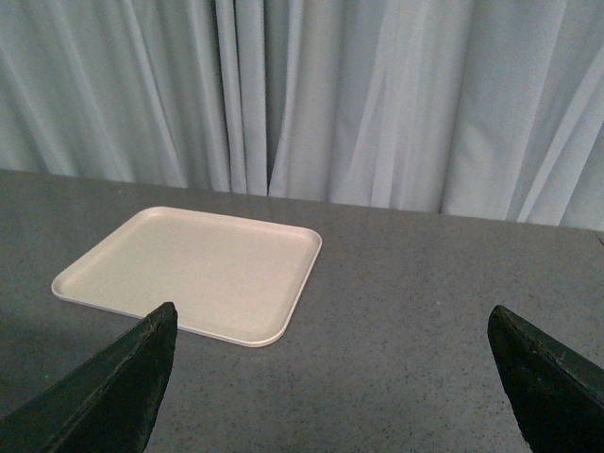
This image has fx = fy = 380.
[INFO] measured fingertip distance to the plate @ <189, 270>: 437mm
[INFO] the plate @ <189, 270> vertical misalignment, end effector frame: down: 230mm
